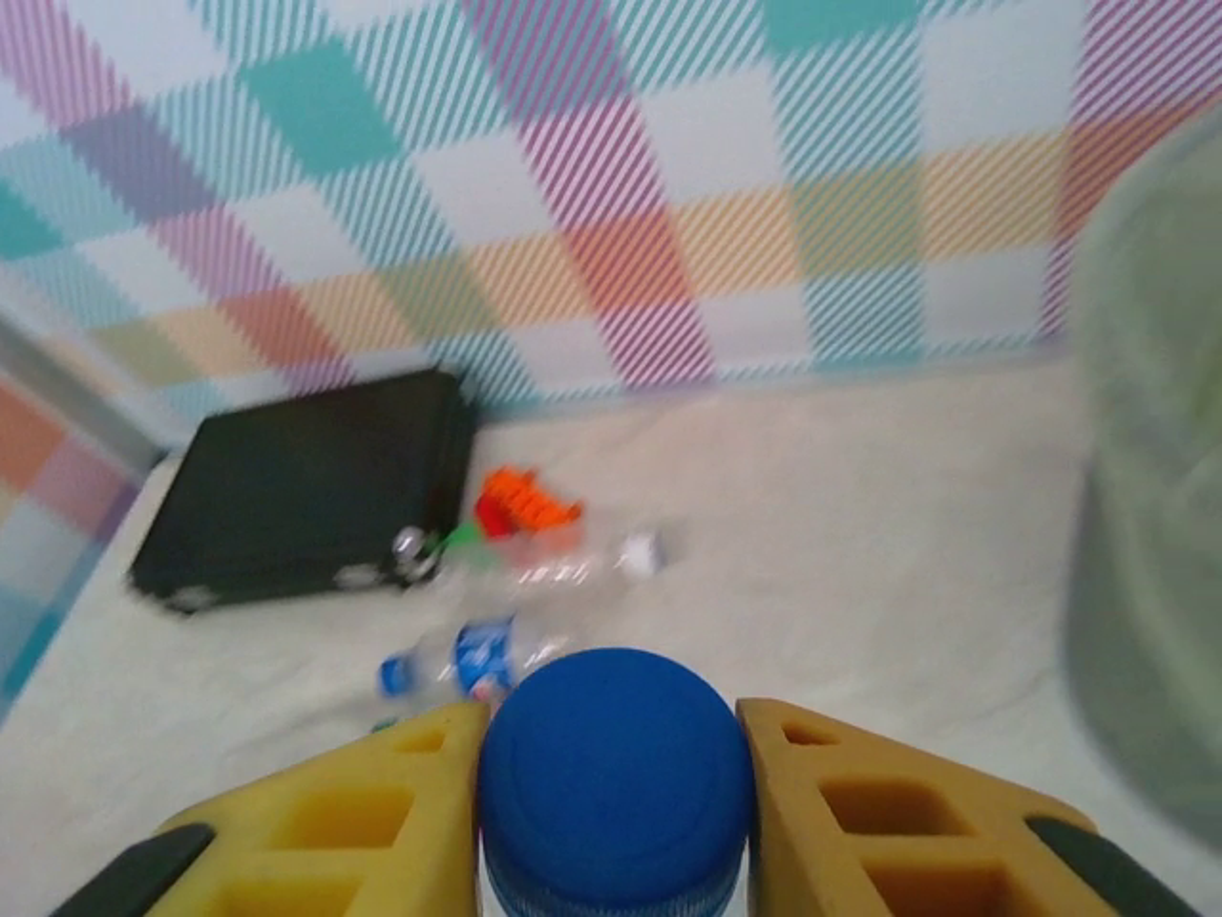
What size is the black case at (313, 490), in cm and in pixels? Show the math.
Actual span ≈ 29.3 cm
Edges: (161, 509), (467, 471)
Span in pixels = √((467 − 161)² + (509 − 471)²) = 308 px
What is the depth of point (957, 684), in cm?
45.0
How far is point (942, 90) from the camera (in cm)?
46.2
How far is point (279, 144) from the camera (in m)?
0.552
